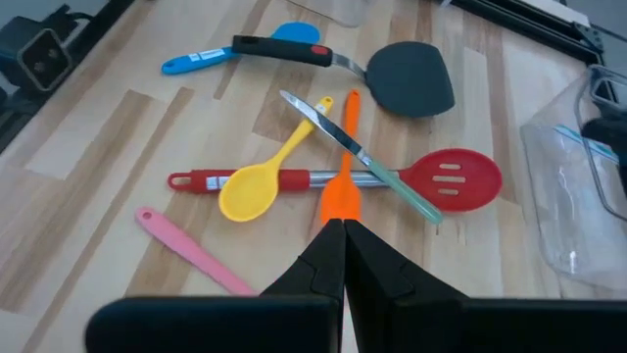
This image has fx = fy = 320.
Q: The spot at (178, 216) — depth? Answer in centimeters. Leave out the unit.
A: 28.6
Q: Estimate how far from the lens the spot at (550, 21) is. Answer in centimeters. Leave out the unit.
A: 61.1
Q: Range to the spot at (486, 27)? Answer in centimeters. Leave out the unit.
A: 56.8
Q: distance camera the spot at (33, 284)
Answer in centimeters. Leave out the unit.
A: 23.6
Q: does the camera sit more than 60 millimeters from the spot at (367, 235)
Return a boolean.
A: true
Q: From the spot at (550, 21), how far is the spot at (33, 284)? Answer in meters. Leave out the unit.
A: 0.856
